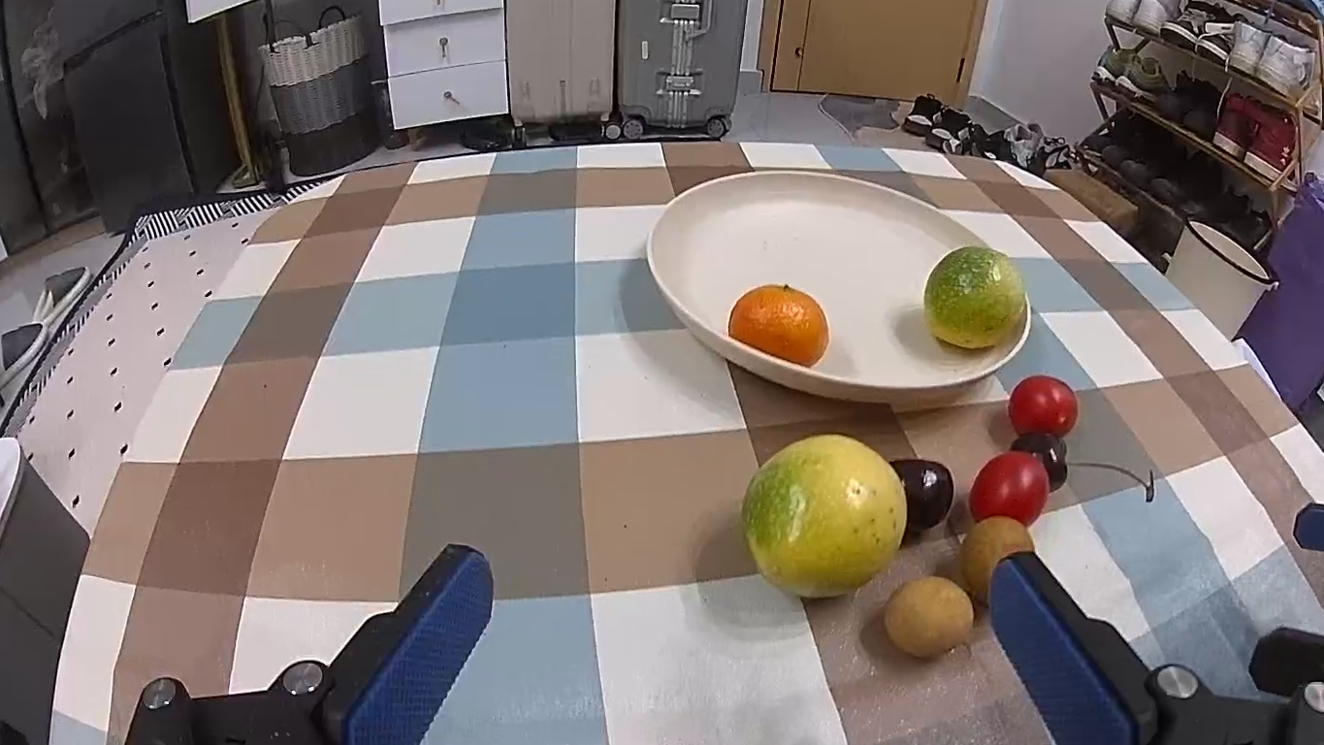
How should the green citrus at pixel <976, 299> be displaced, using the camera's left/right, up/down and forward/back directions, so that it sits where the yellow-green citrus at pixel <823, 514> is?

left: 10.8 centimetres, down: 9.3 centimetres, back: 12.4 centimetres

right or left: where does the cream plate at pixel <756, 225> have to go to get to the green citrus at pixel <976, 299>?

right

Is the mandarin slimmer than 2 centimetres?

no

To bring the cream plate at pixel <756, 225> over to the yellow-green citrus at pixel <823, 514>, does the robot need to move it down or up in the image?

down

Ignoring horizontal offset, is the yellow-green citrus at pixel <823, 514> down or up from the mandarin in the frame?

down

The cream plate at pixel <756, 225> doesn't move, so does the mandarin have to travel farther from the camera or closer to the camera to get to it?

farther

